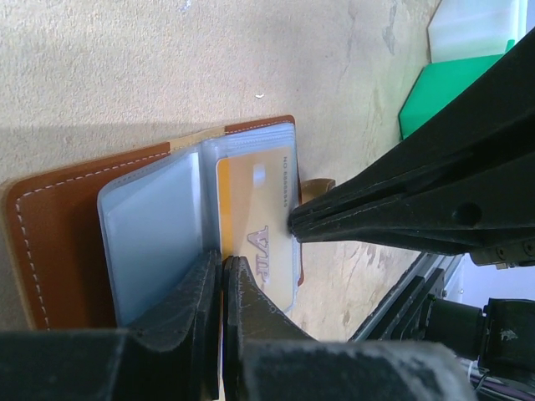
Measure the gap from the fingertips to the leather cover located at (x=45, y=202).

7.2cm.

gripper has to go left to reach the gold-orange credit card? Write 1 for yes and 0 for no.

0

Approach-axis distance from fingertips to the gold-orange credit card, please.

2.7cm.

